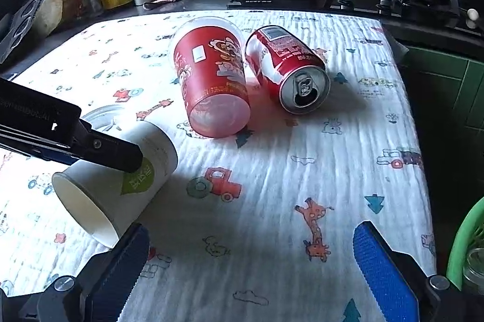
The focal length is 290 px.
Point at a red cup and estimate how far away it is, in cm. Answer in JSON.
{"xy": [207, 55], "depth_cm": 26.0}
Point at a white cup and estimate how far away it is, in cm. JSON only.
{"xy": [104, 198], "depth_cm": 15.4}
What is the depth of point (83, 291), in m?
0.066
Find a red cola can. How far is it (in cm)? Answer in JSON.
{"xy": [287, 68], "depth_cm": 25.6}
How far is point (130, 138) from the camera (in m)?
0.194
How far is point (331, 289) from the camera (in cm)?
16.0
